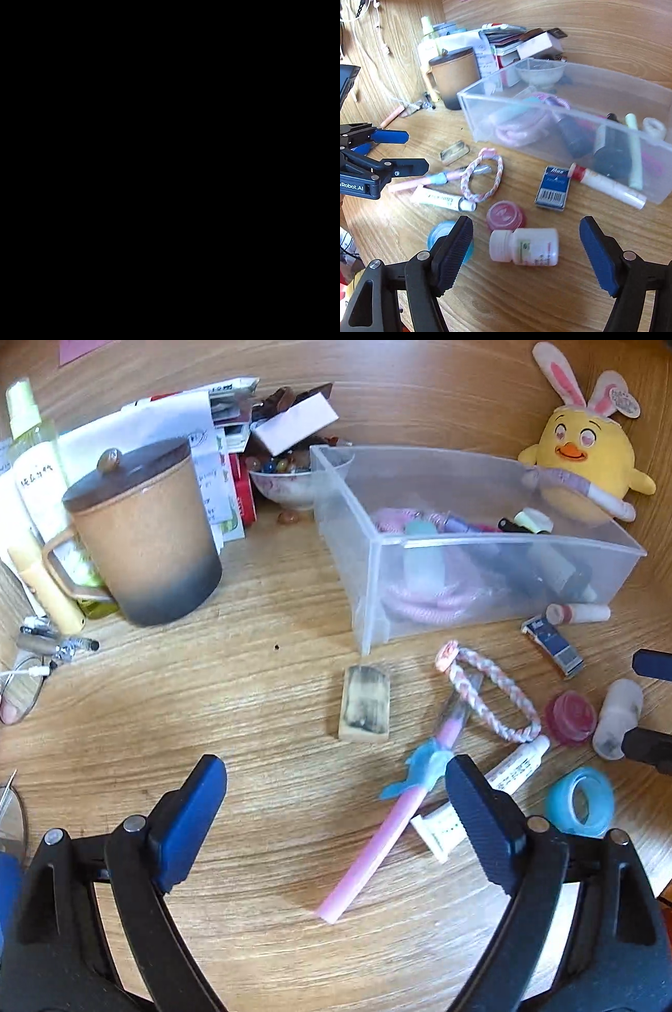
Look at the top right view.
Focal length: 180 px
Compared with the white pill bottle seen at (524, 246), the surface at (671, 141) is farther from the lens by 36 millimetres.
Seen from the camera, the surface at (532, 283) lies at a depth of 117 millimetres.
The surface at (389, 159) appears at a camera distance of 148 millimetres.
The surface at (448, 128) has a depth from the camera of 304 millimetres.
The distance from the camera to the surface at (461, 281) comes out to 128 millimetres.
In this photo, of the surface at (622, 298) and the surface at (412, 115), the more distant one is the surface at (412, 115).
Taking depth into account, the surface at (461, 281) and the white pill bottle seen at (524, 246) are 67 millimetres apart.
